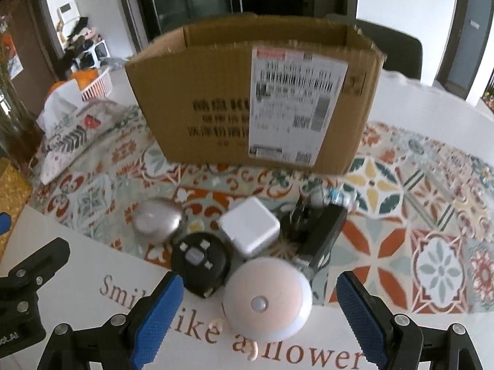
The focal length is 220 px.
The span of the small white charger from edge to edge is 4.5 centimetres.
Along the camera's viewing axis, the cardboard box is 16.9 centimetres out.
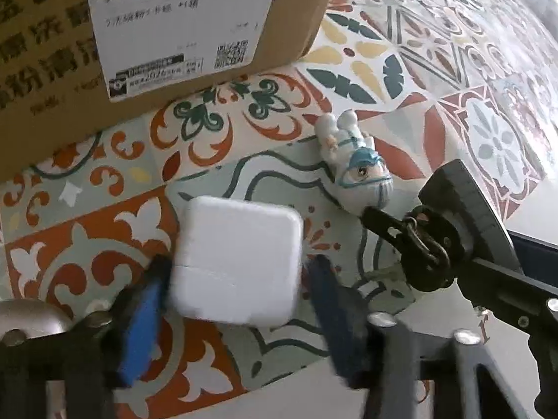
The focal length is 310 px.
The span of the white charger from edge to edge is 4.3 centimetres.
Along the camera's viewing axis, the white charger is 9.9 centimetres out.
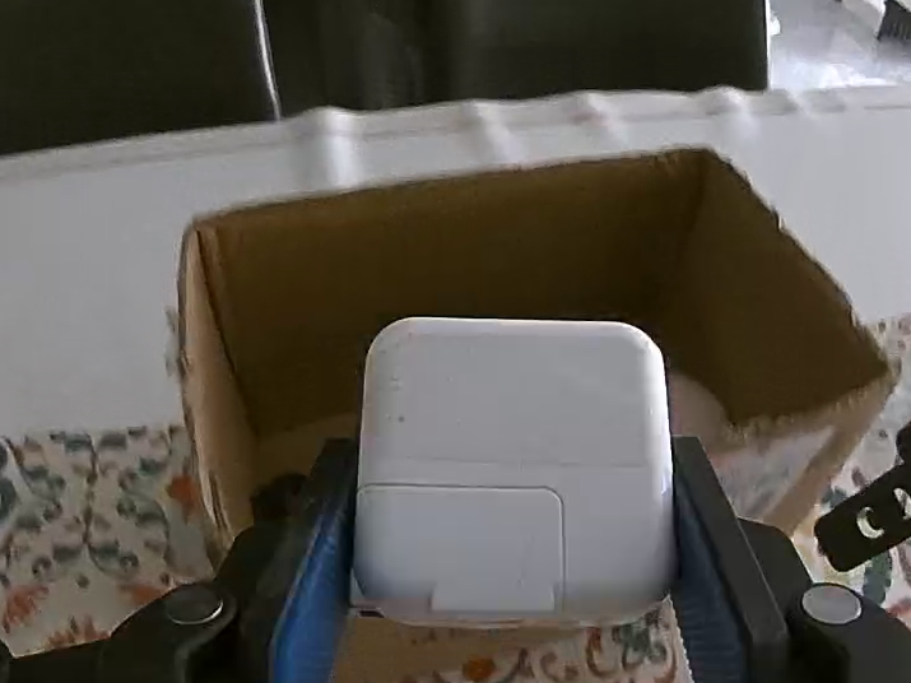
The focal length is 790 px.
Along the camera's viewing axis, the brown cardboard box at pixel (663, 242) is 38.4 centimetres out.
